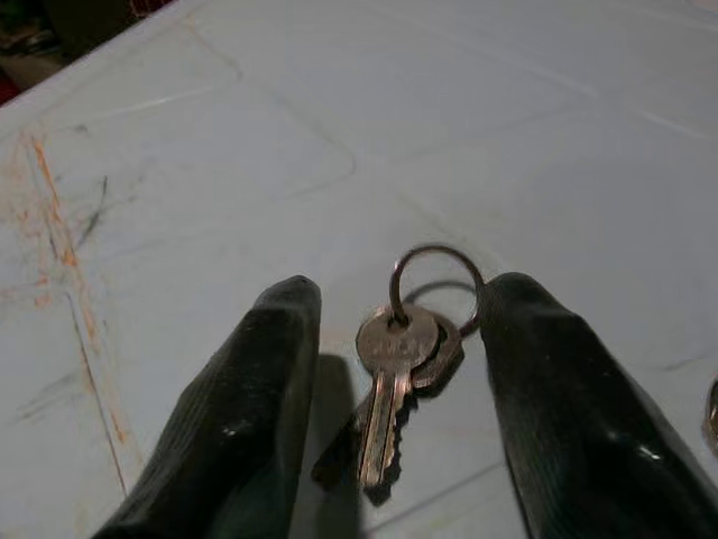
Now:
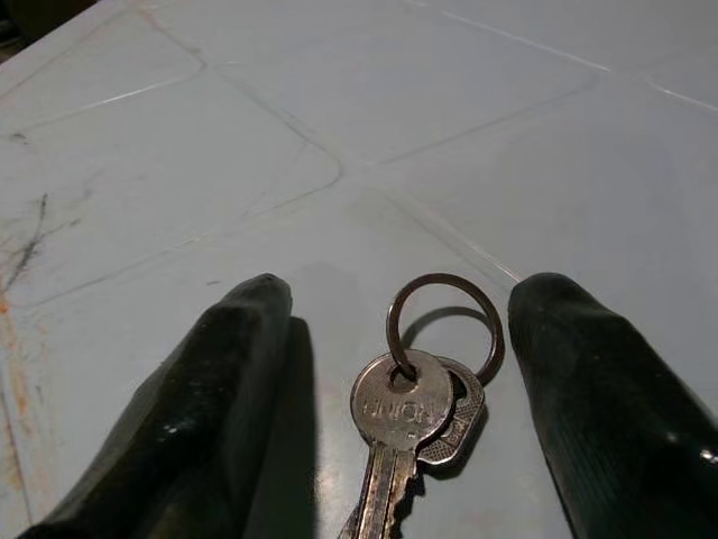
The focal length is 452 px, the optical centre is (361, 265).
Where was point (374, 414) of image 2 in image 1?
[375, 350]
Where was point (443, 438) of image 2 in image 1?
[430, 366]
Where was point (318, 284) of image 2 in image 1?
[332, 254]
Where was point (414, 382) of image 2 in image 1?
[407, 326]
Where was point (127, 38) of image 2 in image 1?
[173, 49]
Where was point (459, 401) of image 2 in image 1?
[442, 342]
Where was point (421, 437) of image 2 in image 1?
[413, 364]
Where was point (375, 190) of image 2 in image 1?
[384, 182]
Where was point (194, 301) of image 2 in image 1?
[230, 263]
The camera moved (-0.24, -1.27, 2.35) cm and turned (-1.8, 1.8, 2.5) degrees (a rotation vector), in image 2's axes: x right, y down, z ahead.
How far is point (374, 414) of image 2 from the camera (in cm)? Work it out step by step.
Match in image 1: (375, 350)
Lens distortion: small
Without the rotation = (375, 350) rotated by (1.8, -1.8, -2.5) degrees = (364, 335)
Shift in y = 335 - 414 = -79 px
Pixels from centre = 335 - 265 = 70 px
Depth = (focal length · move down - pixels from centre · move ahead) / shift = (452 · (-1.27) - 70 · 2.35) / (-79) = (-574.04 - 164.5) / (-79) = -738.54 / (-79) = 9.3 cm
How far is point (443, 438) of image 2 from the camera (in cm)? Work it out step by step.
Match in image 1: (430, 366)
Lens distortion: small
Without the rotation = (430, 366) rotated by (1.8, -1.8, -2.5) degrees = (419, 348)
Shift in y = 348 - 438 = -90 px
Pixels from centre = 348 - 265 = 83 px
Depth = (focal length · move down - pixels from centre · move ahead) / shift = (452 · (-1.27) - 83 · 2.35) / (-90) = (-574.04 - 195.05) / (-90) = -769.09 / (-90) = 8.5 cm
